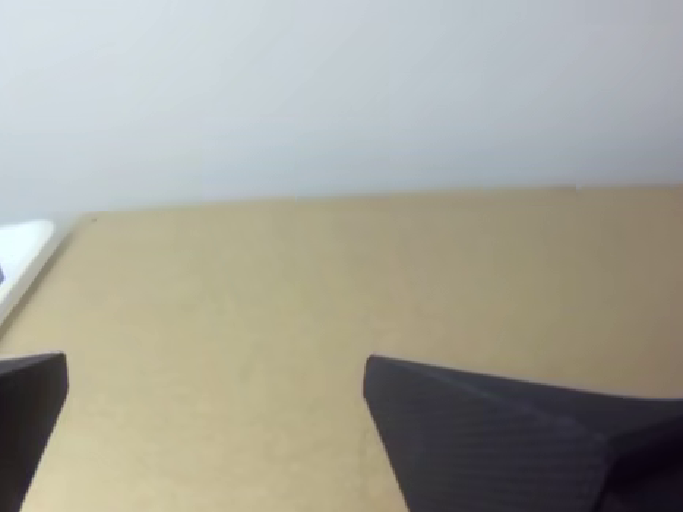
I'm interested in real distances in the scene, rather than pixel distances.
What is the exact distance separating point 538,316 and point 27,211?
28.70 inches

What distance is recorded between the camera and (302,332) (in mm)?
367

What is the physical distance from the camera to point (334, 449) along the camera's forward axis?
27.3 centimetres

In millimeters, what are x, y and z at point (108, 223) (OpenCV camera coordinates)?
(-265, -38, 534)

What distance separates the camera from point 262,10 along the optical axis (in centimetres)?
58.1

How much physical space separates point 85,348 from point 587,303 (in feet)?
1.331

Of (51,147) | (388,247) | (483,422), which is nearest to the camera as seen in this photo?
(483,422)

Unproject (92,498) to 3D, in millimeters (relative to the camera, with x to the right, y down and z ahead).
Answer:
(-128, 136, 229)

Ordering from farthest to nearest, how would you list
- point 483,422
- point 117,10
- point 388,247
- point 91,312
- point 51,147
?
point 51,147 > point 117,10 > point 388,247 > point 91,312 > point 483,422

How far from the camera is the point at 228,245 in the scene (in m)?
0.485

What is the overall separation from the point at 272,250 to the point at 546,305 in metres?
0.254

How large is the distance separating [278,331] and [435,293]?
0.433ft

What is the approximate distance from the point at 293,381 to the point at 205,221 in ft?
0.884

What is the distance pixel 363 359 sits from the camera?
0.342 metres

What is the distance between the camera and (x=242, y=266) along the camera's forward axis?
450mm

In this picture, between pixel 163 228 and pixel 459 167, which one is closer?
pixel 163 228

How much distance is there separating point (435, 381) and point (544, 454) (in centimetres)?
2.9

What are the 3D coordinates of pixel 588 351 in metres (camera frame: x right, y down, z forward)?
(0.187, 0.069, 0.339)

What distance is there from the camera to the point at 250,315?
385 millimetres

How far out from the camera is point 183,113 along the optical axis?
25.09 inches

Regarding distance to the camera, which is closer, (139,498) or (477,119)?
(139,498)

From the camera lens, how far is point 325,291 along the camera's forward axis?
415 millimetres

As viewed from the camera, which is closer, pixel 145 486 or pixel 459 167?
pixel 145 486
